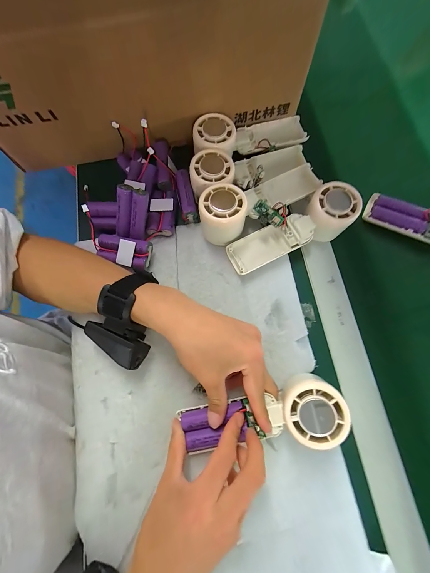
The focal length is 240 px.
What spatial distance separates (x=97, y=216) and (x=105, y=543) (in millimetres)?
356

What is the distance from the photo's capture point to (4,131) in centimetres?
28.8

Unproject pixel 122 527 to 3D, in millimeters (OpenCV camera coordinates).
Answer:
(-90, 235, 234)

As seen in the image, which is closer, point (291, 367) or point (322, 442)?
point (322, 442)

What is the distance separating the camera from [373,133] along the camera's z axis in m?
0.432

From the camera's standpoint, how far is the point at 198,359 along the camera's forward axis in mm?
217

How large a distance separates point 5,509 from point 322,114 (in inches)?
25.23

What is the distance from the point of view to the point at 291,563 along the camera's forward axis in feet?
0.741

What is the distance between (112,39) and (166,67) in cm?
6.0

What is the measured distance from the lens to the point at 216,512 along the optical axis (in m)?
0.178

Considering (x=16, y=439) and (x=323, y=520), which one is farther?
(x=323, y=520)

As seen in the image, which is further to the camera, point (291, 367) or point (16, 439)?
point (291, 367)

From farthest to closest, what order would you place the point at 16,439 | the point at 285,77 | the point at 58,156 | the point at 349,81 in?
the point at 349,81
the point at 58,156
the point at 285,77
the point at 16,439

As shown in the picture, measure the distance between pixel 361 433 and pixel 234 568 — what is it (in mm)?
183

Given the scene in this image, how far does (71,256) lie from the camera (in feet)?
0.863

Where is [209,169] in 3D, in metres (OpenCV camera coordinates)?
(-0.007, -0.143, 0.294)

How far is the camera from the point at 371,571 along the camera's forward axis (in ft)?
0.749

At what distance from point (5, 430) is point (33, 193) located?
1.609 meters

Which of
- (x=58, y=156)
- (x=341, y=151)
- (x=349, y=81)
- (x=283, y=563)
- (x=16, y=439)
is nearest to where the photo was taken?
(x=16, y=439)

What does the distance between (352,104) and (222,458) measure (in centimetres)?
55.3

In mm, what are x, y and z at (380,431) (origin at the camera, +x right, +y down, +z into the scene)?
(179, 157, 261)

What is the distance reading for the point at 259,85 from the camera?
0.978 feet

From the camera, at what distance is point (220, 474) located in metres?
0.192
